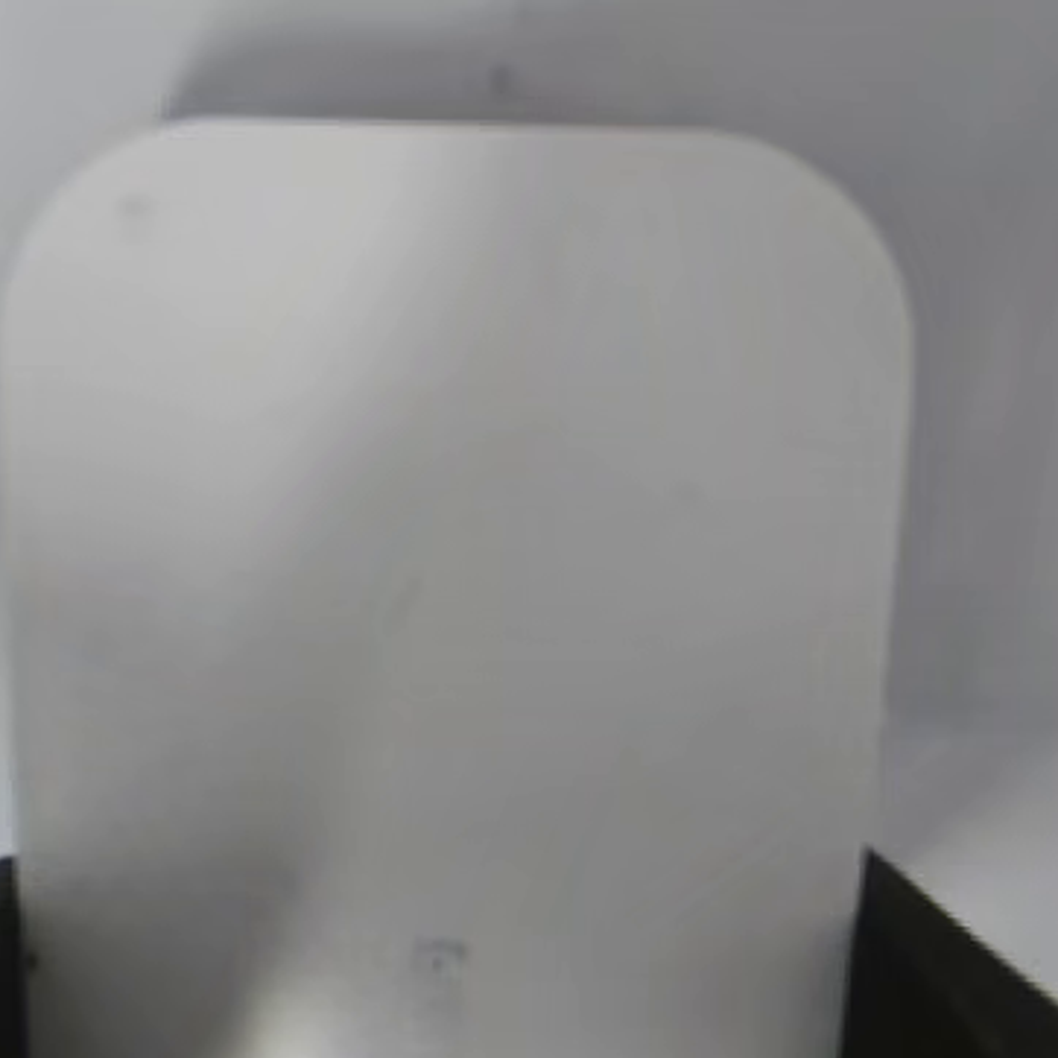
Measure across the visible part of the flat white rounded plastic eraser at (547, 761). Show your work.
True span ≈ 6.1 cm
Edges: (16, 761), (875, 761)
Apparent span = 875 - 16 = 859 px
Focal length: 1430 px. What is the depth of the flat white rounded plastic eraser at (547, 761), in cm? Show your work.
Distance from the camera = focal length · true span / apparent span = 1430 · 6.1 / 859 = 10.2 cm
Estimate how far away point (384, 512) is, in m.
0.10
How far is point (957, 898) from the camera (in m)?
0.14
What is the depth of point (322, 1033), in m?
0.10
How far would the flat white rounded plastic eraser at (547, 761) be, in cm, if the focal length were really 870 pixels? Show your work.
Distance from the camera = focal length · true span / apparent span = 870 · 6.1 / 859 = 6.2 cm
